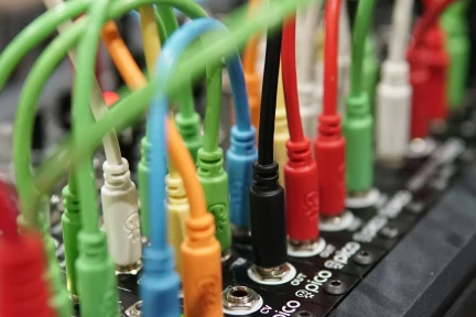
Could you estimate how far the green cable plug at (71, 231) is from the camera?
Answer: 30.9 cm
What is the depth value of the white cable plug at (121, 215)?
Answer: 31.8 cm
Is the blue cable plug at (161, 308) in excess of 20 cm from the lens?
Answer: Yes
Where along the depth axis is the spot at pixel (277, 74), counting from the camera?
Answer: 31.1 cm
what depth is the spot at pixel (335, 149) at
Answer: 34.2 cm
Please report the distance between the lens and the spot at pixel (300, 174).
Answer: 32.8 cm
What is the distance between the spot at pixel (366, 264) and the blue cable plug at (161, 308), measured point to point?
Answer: 6.6 cm
